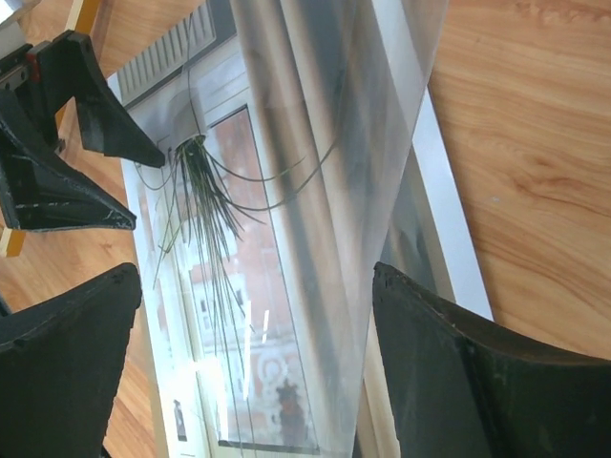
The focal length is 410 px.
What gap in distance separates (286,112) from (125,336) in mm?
210

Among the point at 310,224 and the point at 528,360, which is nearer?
the point at 528,360

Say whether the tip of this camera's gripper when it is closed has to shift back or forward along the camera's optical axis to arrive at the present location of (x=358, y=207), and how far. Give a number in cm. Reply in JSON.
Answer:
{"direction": "forward", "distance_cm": 12.3}

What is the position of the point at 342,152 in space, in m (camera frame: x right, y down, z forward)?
(0.024, -0.051, 0.276)

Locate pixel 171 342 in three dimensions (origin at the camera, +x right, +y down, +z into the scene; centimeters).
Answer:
(-12.4, 10.4, 36.8)

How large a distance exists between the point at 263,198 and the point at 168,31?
0.632ft

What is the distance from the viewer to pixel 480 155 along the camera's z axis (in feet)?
0.77

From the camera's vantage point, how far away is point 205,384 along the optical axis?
1.133 ft

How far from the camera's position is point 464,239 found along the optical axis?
0.782 feet

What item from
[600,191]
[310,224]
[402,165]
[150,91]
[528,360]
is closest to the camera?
[528,360]

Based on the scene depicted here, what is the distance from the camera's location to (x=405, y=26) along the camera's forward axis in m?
0.25

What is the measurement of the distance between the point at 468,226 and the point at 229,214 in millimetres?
177

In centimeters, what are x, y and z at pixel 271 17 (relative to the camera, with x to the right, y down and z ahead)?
(-2.6, -15.9, 30.4)

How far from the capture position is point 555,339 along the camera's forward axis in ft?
0.72

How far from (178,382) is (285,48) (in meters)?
0.30

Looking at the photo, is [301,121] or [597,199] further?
[301,121]

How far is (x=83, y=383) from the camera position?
0.10m

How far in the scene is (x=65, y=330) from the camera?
3.63 inches

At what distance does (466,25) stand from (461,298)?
15.3 centimetres

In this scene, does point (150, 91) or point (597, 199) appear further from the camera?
point (150, 91)

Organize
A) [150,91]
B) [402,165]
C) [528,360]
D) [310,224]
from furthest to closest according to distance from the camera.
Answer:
1. [150,91]
2. [310,224]
3. [402,165]
4. [528,360]

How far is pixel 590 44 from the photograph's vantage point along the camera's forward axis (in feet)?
0.69

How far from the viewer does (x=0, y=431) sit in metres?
0.07

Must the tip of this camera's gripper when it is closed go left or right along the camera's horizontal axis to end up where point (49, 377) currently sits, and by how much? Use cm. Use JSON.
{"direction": "left", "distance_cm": 3.7}

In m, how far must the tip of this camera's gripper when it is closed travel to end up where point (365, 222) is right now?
0.14

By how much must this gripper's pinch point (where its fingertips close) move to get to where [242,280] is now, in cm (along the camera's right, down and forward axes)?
(-3.0, 2.3, 17.4)

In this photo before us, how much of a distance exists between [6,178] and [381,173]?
0.24 m
